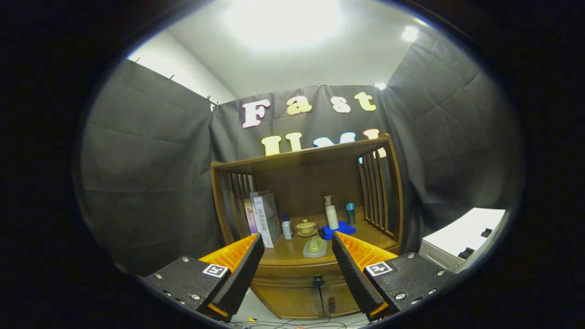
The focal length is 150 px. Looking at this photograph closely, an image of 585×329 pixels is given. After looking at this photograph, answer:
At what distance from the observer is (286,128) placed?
1183 millimetres

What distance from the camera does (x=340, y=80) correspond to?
2.230 m

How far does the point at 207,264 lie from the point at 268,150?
1.109 metres

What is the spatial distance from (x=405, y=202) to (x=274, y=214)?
1128 mm

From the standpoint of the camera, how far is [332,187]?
0.709m

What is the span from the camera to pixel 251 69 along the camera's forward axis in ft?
6.492

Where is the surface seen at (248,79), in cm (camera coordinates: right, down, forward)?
(-91.7, -199.3, 225.6)

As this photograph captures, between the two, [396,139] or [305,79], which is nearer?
[396,139]

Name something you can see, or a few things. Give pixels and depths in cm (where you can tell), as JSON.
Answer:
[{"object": "countertop", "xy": [288, 252], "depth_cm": 46.3}, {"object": "wooden cabinet", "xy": [305, 214], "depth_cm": 70.6}, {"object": "knob", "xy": [317, 279]}, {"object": "box", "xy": [267, 218], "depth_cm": 52.5}]

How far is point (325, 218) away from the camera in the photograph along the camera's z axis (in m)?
0.689

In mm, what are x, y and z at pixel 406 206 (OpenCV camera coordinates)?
(968, 366, 1017)

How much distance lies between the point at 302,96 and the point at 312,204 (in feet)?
3.862

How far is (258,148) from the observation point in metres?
1.147

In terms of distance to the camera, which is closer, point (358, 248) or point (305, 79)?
point (358, 248)

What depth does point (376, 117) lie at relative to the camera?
3.950 ft

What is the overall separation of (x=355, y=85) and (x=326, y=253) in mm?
1752

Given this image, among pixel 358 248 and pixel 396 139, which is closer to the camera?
pixel 358 248

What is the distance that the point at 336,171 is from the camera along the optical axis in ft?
2.345
